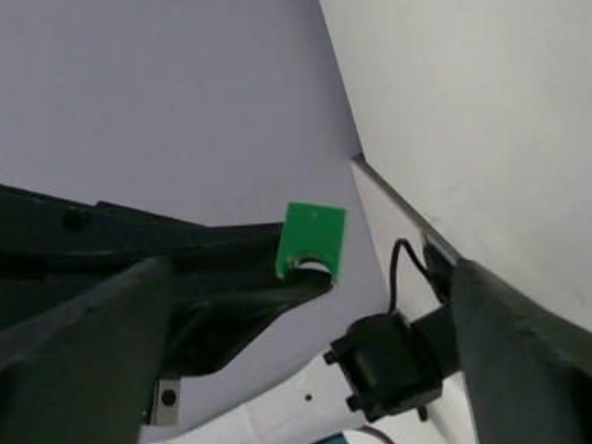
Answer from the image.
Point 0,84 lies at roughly 24.5 inches from the camera.
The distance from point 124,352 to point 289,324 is 31.0 inches.
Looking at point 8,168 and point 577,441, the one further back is point 8,168.
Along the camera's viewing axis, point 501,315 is 4.1 inches out.
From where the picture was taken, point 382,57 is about 20.7 inches away.
